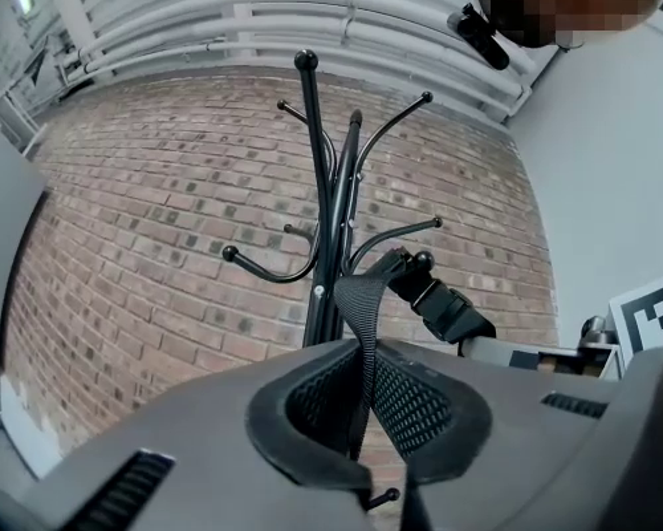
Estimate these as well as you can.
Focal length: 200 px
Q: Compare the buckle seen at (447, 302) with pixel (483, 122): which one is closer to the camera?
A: the buckle seen at (447, 302)
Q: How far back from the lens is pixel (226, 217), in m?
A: around 0.578 meters
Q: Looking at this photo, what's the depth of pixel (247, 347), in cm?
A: around 48.9 centimeters
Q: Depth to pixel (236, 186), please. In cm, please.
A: around 60.8 centimeters
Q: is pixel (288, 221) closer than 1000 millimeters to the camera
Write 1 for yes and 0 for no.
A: 1
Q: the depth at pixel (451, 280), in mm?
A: around 555 millimeters
